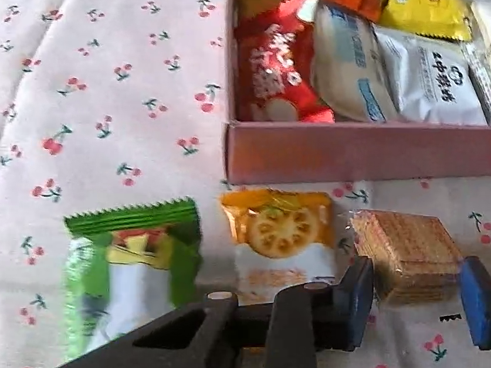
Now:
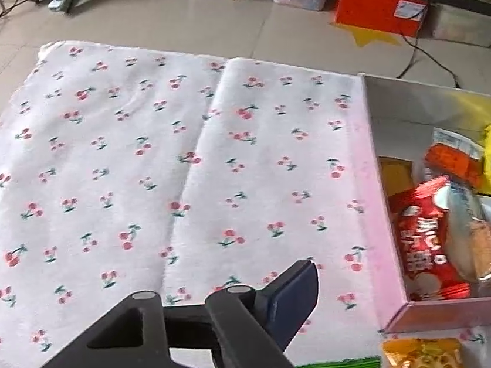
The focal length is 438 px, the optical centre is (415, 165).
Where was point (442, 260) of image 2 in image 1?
[296, 79]
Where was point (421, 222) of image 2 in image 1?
[276, 37]
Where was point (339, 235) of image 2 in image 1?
[193, 74]
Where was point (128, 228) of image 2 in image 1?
out of view
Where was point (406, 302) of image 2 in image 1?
[231, 123]
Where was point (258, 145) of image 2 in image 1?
out of view
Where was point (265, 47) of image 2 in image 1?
out of view
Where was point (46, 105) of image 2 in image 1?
out of view
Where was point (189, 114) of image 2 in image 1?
out of view
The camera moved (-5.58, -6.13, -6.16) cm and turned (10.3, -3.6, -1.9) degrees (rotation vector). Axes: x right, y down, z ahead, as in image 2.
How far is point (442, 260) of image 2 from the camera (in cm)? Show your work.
Same point in image 1: (296, 79)
Lens distortion: too large to triangulate
Estimated depth ≈ 25.5 cm
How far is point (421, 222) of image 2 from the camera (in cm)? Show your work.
Same point in image 1: (276, 37)
Lens distortion: too large to triangulate
Estimated depth ≈ 26.8 cm
